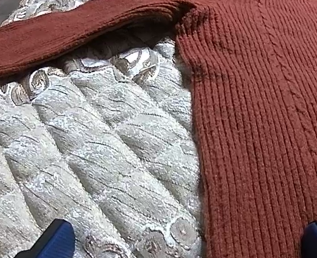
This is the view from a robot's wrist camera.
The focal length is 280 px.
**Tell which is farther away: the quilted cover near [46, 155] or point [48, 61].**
Point [48, 61].

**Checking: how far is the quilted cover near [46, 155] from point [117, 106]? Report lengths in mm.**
Around 49 millimetres.

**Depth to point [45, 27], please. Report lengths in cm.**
Around 21 centimetres.

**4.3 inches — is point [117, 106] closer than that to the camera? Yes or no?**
No.

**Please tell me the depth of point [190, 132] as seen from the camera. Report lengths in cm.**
Around 15 centimetres.

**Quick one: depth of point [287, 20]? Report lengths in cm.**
Around 21 centimetres.

